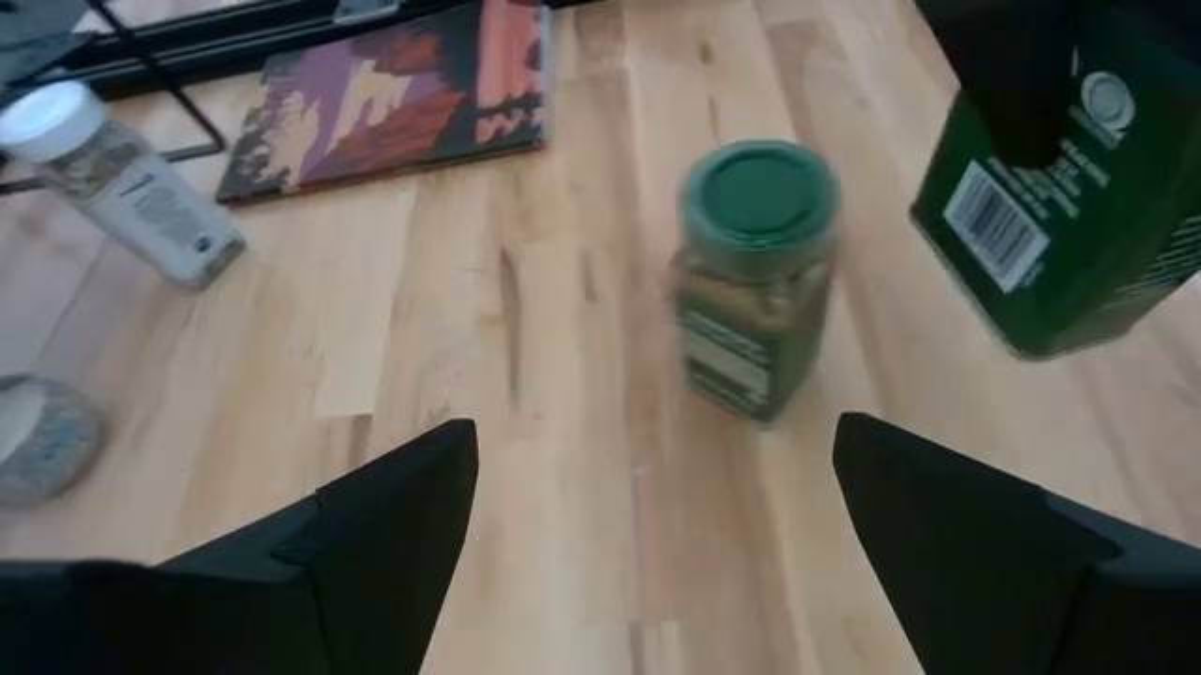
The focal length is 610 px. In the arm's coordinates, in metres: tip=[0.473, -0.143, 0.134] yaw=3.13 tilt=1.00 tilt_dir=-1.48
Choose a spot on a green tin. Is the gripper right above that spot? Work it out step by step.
Green tin: at (1042, 209)
Going straight down, the gripper lands at: (693, 616)
Error right in the picture ≈ 0.083 m
Error up in the picture ≈ 0.048 m
Picture right, in the arm's axes = (cos(yaw), sin(yaw)) = (cos(3.13), sin(3.13)) = (-1.000, 0.012)
Picture up, in the arm's axes = (-sin(yaw), cos(yaw)) = (-0.012, -1.000)
Move = error right × picture right + error up × picture up = 0.083 × (-1.000, 0.012) + 0.048 × (-0.012, -1.000) = (-0.084, -0.047) m
Goal = tip + move = (0.473, -0.143) + (-0.084, -0.047) = (0.389, -0.190) m
Distance to move = √((-0.084)² + (-0.047)²) = 0.096 m
Lined up (within 0.02 m)? 0.096 ≥ 0.02, so no
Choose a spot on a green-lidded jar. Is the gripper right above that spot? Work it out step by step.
Green-lidded jar: at (751, 272)
Going straight down, the gripper lands at: (693, 616)
Error right in the picture ≈ 0.028 m
Error up in the picture ≈ 0.073 m
Picture right, in the arm's axes = (cos(yaw), sin(yaw)) = (cos(3.13), sin(3.13)) = (-1.000, 0.012)
Picture up, in the arm's axes = (-sin(yaw), cos(yaw)) = (-0.012, -1.000)
Move = error right × picture right + error up × picture up = 0.028 × (-1.000, 0.012) + 0.073 × (-0.012, -1.000) = (-0.029, -0.073) m
Goal = tip + move = (0.473, -0.143) + (-0.029, -0.073) = (0.444, -0.216) m
Distance to move = √((-0.029)² + (-0.073)²) = 0.079 m
Lined up (within 0.02 m)? 0.079 ≥ 0.02, so no
